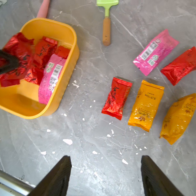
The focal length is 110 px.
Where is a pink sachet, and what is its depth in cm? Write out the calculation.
Pixel: (154, 51)
Opposite edges: (139, 68), (170, 36)
Apparent size = sqrt((170 - 139)^2 + (68 - 36)^2) = 45 px
Actual size ≈ 12.7 cm
Distance = focal length * actual size / apparent size = 110 * 12.7 / 45 = 31.0 cm
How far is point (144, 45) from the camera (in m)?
0.338
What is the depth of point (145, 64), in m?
0.298
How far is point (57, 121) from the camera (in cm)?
31.1
